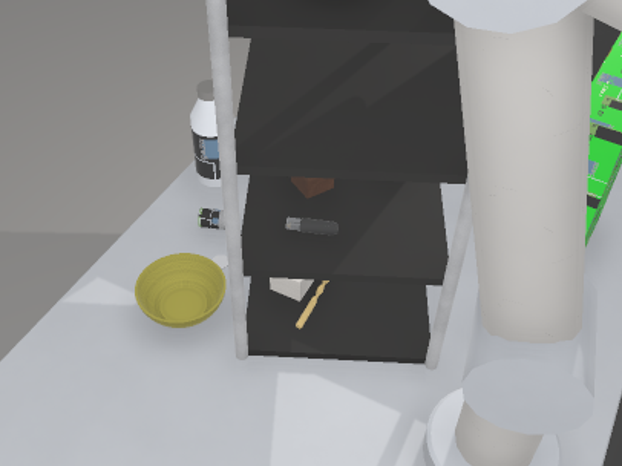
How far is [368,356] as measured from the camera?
34.37 inches

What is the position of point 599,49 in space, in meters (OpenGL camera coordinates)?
(0.515, 0.326, -1.366)

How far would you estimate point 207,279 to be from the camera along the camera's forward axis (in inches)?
37.02

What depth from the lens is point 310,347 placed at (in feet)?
2.885

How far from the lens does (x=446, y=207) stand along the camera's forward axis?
3.490 ft

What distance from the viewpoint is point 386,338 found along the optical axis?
0.891 metres

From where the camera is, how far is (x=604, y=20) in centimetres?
41.4

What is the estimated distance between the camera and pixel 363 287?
945mm

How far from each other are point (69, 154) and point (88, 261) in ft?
1.494

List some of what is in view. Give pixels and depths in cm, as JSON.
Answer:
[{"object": "plug", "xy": [313, 226], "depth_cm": 80.3}, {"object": "bowl", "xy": [181, 290], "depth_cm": 94.2}]

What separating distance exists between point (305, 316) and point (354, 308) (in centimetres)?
6.3

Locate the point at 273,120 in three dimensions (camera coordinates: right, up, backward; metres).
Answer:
(-0.036, 0.107, -0.722)

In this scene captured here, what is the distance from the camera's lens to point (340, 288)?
942mm
